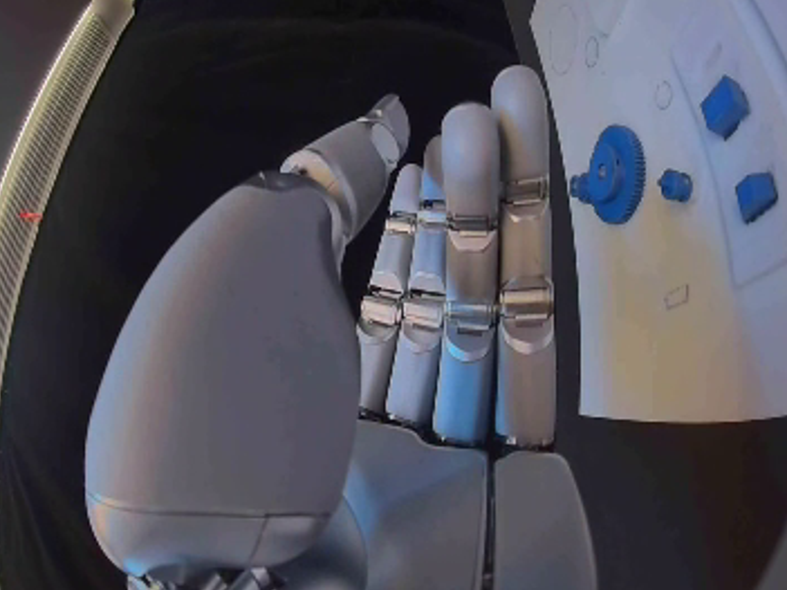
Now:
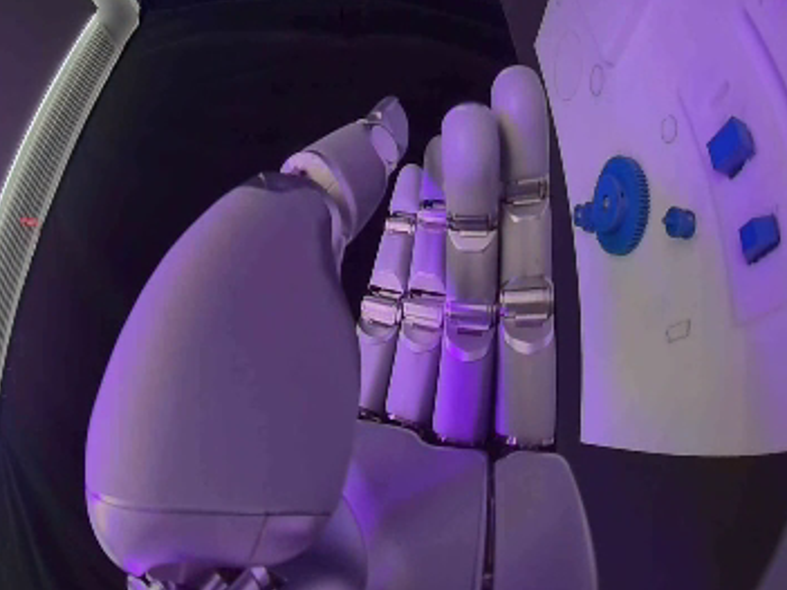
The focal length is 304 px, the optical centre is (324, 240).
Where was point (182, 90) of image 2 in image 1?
[179, 78]
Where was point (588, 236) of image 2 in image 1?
[585, 207]
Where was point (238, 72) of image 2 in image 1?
[234, 58]
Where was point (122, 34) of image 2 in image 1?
[117, 24]
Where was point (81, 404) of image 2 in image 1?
[83, 395]
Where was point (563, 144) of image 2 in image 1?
[559, 118]
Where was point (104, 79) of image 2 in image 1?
[100, 70]
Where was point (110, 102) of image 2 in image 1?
[107, 92]
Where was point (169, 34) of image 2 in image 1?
[164, 23]
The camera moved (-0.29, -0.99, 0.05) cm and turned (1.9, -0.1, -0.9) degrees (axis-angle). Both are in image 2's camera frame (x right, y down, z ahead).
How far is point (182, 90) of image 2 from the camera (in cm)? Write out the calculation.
Match in image 1: (179, 78)
Lens distortion: too large to triangulate
Depth by eye ≈ 93.7 cm
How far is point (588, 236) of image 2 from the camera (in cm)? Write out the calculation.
Match in image 1: (585, 207)
Lens distortion: too large to triangulate
Depth by eye ≈ 21.7 cm
